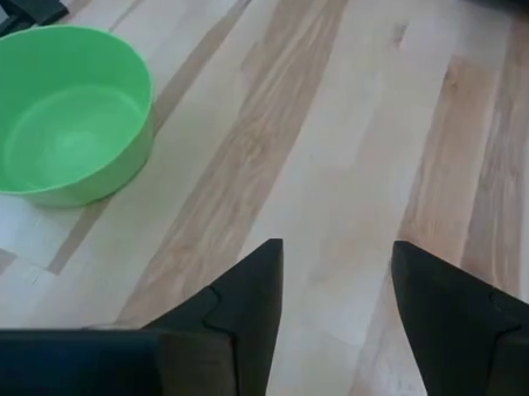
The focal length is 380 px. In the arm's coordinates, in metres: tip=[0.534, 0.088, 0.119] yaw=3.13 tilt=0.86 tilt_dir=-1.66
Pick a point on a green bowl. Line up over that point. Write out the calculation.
Green bowl: at (48, 112)
Where the gripper would land: (309, 323)
Gap right in the image ~ -0.181 m
Gap up in the image ~ 0.134 m
Image right, in the arm's axes = (cos(yaw), sin(yaw)) = (cos(3.13), sin(3.13)) = (-1.000, 0.012)
Image up, in the arm's axes = (-sin(yaw), cos(yaw)) = (-0.012, -1.000)
Move = gap right * image right + gap up * image up = -0.181 * (-1.000, 0.012) + 0.134 * (-0.012, -1.000) = (0.179, -0.136) m
Target = tip + move = (0.534, 0.088) + (0.179, -0.136) = (0.713, -0.048) m
Length of the move = sqrt(0.179**2 + (-0.136)**2) = 0.225 m
Lined up already (within 0.02 m)? 0.225 >= 0.02, so no
